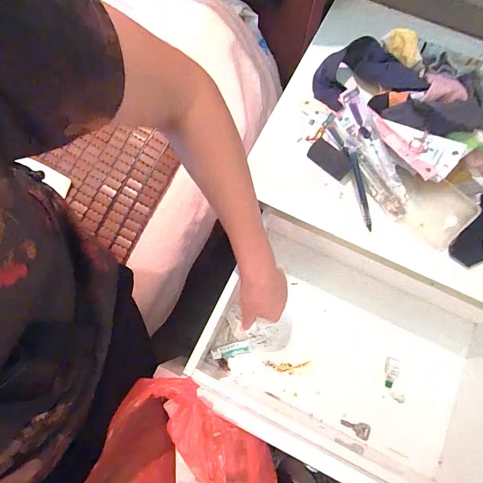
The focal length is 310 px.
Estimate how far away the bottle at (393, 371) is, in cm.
54.9
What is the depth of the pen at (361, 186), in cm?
44.7
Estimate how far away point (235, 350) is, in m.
0.557
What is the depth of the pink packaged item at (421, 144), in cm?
43.1
